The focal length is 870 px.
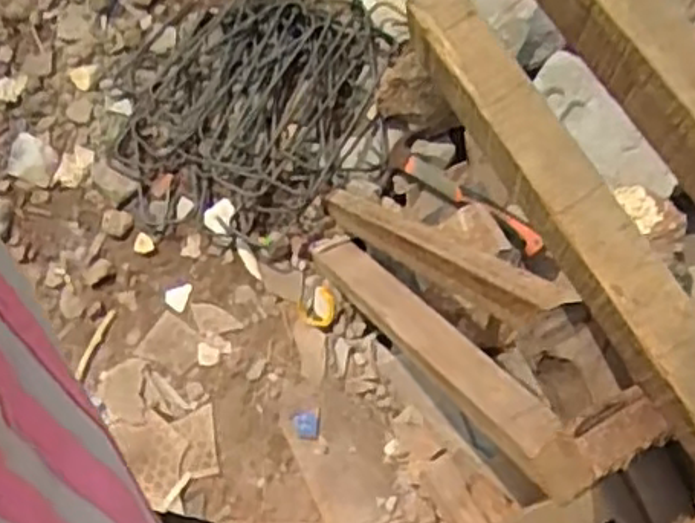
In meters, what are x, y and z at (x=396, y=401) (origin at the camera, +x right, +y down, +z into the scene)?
(0.075, 0.215, 1.350)

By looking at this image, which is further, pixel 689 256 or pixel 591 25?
pixel 689 256

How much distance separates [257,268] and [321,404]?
9.33 inches

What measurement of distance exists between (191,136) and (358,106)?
28.7 cm

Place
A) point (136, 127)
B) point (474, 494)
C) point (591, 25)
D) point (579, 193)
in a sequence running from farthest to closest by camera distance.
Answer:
1. point (136, 127)
2. point (474, 494)
3. point (591, 25)
4. point (579, 193)

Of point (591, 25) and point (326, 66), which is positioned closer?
point (591, 25)

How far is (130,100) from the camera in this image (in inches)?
55.97

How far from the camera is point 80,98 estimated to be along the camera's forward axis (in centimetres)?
143.2

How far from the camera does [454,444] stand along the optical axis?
1307mm

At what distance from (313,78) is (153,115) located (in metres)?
0.271

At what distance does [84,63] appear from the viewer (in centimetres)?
144.1

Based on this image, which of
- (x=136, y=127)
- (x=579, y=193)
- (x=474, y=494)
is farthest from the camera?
(x=136, y=127)

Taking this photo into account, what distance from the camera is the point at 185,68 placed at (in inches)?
56.60

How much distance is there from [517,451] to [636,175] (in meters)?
0.568

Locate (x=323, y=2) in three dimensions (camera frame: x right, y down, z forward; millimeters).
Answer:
(-43, -456, 1523)

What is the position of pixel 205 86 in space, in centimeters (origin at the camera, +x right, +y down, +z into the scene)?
(-23.0, -28.4, 141.1)

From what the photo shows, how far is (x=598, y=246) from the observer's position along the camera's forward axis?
1.447 ft

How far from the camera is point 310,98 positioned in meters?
1.440

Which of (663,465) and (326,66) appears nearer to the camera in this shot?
(663,465)

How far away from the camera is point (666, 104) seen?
494 mm

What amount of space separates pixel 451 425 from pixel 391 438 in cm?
9.3

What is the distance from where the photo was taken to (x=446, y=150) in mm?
1455

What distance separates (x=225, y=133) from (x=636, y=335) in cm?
106.1
